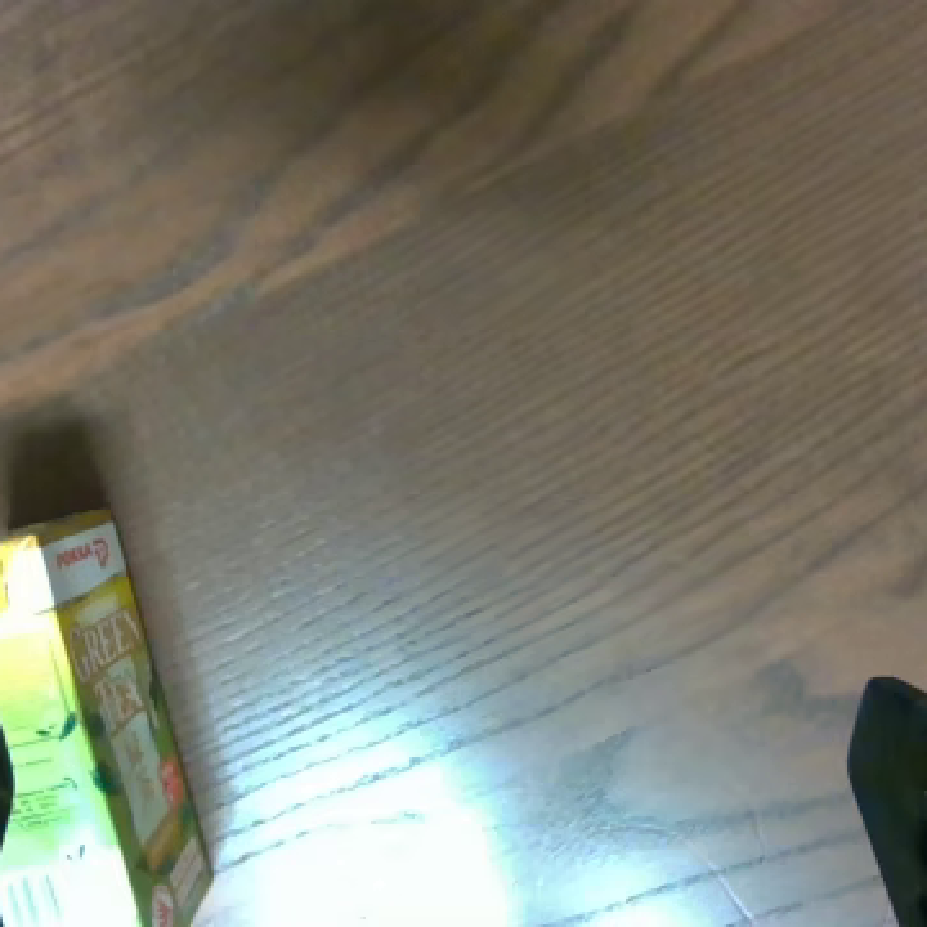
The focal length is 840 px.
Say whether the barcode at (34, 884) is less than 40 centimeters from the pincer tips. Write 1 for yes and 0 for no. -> 1
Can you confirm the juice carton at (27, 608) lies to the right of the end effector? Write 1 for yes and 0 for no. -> 0
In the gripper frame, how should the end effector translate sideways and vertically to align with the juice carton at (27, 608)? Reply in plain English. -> In gripper coordinates, pointing the fingers straight at the juice carton at (27, 608) calls for a shift of 10.3 centimeters left and 5.7 centimeters down.
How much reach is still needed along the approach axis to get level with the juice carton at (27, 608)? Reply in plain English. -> In the pointing direction, the distance still to close between the jaws and the juice carton at (27, 608) is 11.3 centimeters.
